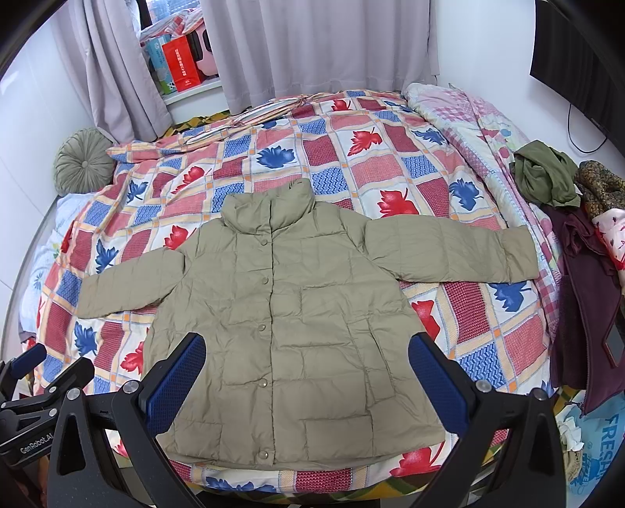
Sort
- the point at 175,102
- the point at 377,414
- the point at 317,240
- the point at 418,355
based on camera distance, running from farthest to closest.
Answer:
the point at 175,102 → the point at 317,240 → the point at 377,414 → the point at 418,355

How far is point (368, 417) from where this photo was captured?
312mm

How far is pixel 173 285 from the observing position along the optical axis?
0.50 m

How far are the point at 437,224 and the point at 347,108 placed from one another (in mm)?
646

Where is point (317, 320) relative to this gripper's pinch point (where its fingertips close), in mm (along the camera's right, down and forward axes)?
(19, 58, 294)

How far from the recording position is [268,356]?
39.2 cm

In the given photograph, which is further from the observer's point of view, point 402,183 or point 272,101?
point 272,101

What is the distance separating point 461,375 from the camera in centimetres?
7.1

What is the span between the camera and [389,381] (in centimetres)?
34.4

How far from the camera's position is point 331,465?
0.27 metres

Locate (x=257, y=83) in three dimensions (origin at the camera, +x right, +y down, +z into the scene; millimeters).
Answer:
(-212, -799, 809)

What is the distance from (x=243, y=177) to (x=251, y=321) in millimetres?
445

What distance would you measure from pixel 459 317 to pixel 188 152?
1.01 m

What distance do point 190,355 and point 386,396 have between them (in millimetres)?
340

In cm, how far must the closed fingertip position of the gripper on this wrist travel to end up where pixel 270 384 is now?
29.0

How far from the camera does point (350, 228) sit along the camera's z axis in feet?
1.72

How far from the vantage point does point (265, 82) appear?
0.82 metres

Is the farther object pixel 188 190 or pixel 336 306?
pixel 188 190

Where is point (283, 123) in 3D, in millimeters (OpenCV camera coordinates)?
(-88, -546, 796)

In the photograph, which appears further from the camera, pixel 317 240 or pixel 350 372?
pixel 317 240

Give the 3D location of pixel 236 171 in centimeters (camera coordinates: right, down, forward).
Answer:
(-21.2, -29.0, 67.0)

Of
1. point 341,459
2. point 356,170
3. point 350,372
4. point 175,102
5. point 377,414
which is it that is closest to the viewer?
point 341,459

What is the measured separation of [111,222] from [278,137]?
67.5cm

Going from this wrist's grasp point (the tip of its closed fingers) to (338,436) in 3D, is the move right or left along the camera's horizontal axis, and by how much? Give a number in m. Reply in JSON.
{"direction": "right", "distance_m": 0.047}

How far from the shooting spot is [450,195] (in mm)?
546

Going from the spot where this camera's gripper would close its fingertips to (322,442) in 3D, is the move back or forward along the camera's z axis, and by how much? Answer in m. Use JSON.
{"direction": "forward", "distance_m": 0.161}

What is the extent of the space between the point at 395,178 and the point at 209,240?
510 millimetres
